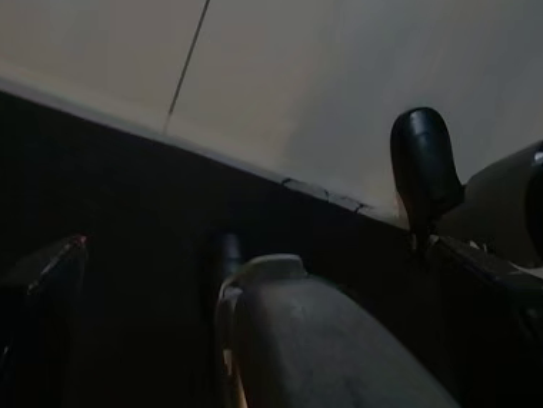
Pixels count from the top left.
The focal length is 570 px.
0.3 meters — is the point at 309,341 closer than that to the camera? Yes.
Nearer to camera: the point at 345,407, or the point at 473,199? point at 345,407
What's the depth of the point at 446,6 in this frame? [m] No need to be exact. 0.67
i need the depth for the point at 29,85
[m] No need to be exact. 0.60
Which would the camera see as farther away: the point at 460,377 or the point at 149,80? point at 149,80
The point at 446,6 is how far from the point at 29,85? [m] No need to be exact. 0.48
